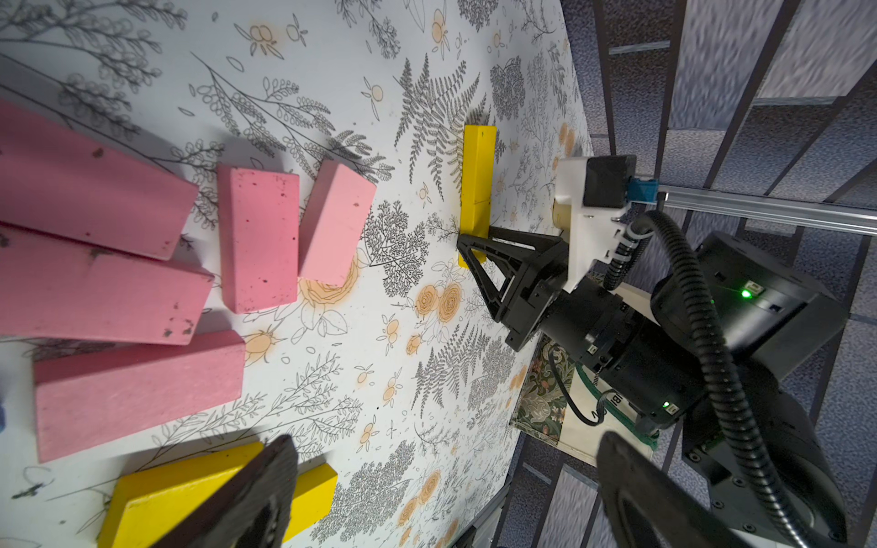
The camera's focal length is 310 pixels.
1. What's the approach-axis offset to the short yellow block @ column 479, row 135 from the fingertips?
8.3 in
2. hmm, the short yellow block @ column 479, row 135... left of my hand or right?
right
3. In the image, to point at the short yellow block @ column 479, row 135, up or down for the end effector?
up
